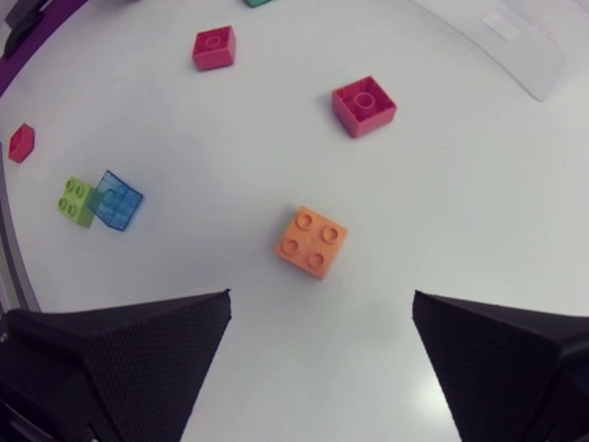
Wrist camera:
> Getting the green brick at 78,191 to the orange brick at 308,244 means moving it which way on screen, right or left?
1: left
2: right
2: right
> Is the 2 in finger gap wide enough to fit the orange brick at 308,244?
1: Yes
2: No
1: Yes
